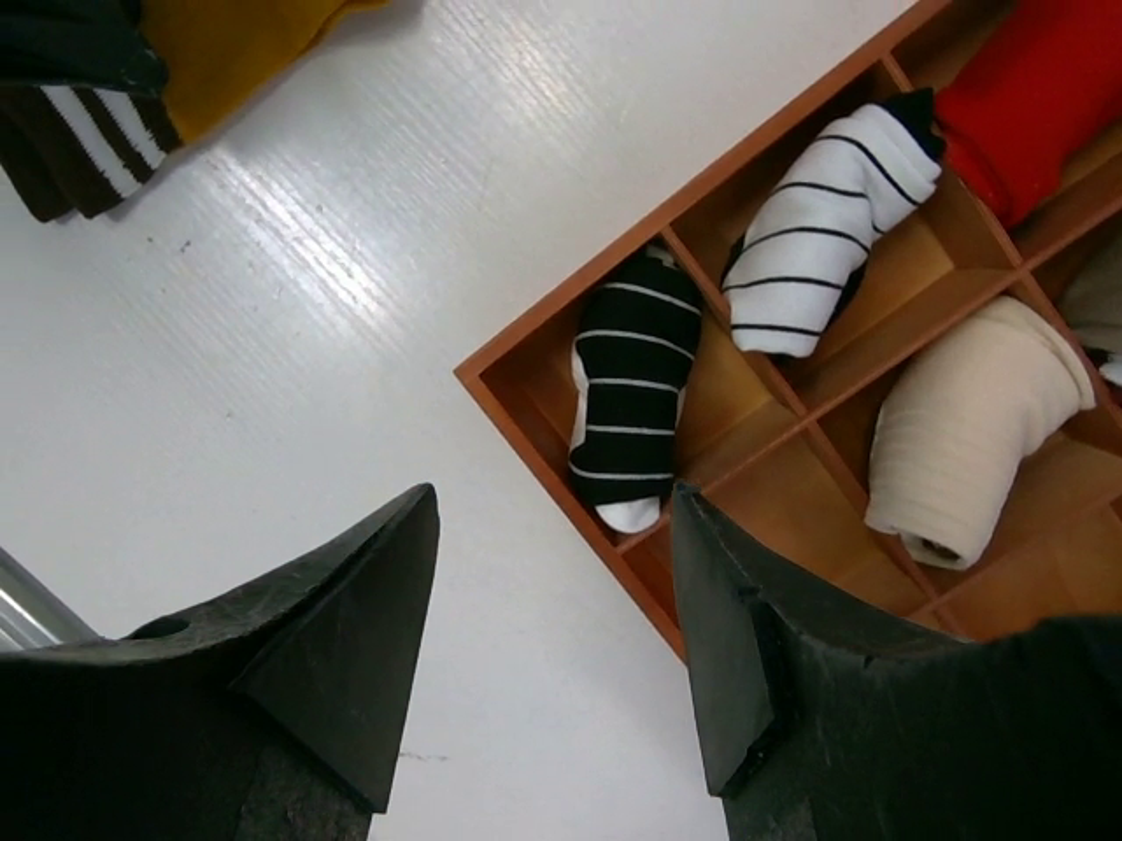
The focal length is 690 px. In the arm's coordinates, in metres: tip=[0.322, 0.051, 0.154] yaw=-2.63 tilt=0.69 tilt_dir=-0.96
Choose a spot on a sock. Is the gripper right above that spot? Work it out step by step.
Sock: pixel (640, 319)
Going straight down, the gripper lands at: (586, 415)
Gap right in the image ≈ 0.019 m
Gap up in the image ≈ 0.033 m
Image right, in the arm's axes = (cos(yaw), sin(yaw)) = (cos(-2.63), sin(-2.63)) = (-0.872, -0.490)
Image up, in the arm's axes = (-sin(yaw), cos(yaw)) = (0.490, -0.872)
Move = gap right × image right + gap up × image up = 0.019 × (-0.872, -0.490) + 0.033 × (0.490, -0.872) = (0.000, -0.038) m
New position = tip + move = (0.322, 0.051) + (0.000, -0.038) = (0.322, 0.013) m
Length of the move = √(0.000² + (-0.038)²) = 0.038 m
Lined up (within 0.02 m)? 0.038 ≥ 0.02, so no
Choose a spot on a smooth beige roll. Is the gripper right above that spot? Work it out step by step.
Smooth beige roll: pixel (1000, 384)
Going straight down, the gripper lands at: (586, 415)
Gap right in the image ≈ 0.137 m
Gap up in the image ≈ 0.014 m
Image right, in the arm's axes = (cos(yaw), sin(yaw)) = (cos(-2.63), sin(-2.63)) = (-0.872, -0.490)
Image up, in the arm's axes = (-sin(yaw), cos(yaw)) = (0.490, -0.872)
Move = gap right × image right + gap up × image up = 0.137 × (-0.872, -0.490) + 0.014 × (0.490, -0.872) = (-0.113, -0.079) m
New position = tip + move = (0.322, 0.051) + (-0.113, -0.079) = (0.209, -0.028) m
Length of the move = √((-0.113)² + (-0.079)²) = 0.138 m
Lined up (within 0.02 m)? 0.138 ≥ 0.02, so no
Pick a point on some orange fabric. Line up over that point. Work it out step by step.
Orange fabric: pixel (223, 48)
Going straight down, the gripper lands at: (586, 415)
Gap right in the image ≈ -0.147 m
Gap up in the image ≈ 0.138 m
Image right, in the arm's axes = (cos(yaw), sin(yaw)) = (cos(-2.63), sin(-2.63)) = (-0.872, -0.490)
Image up, in the arm's axes = (-sin(yaw), cos(yaw)) = (0.490, -0.872)
Move = gap right × image right + gap up × image up = -0.147 × (-0.872, -0.490) + 0.138 × (0.490, -0.872) = (0.196, -0.048) m
New position = tip + move = (0.322, 0.051) + (0.196, -0.048) = (0.518, 0.003) m
Length of the move = √(0.196² + (-0.048)²) = 0.202 m
Lined up to begin with (within 0.02 m)? 0.202 ≥ 0.02, so no
